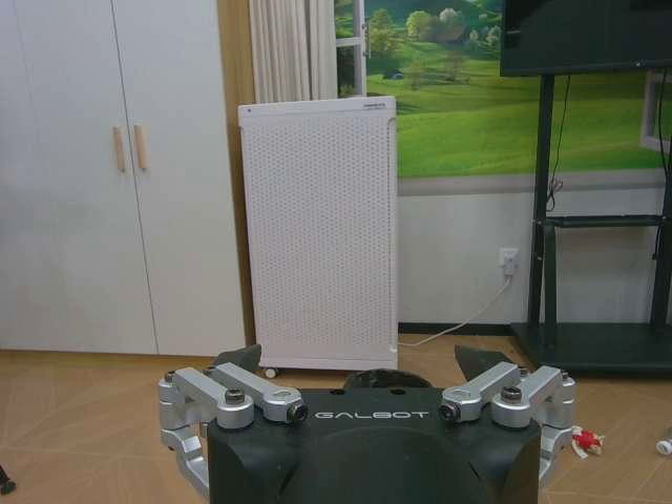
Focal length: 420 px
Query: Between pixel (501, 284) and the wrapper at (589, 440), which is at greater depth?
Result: Pixel (501, 284)
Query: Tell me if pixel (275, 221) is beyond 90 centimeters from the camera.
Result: Yes
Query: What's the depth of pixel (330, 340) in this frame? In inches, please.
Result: 62.6 inches
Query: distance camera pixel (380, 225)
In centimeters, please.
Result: 146.2 centimeters
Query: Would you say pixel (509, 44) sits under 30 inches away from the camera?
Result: No
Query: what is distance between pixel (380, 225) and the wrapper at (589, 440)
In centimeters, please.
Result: 91.5 centimeters
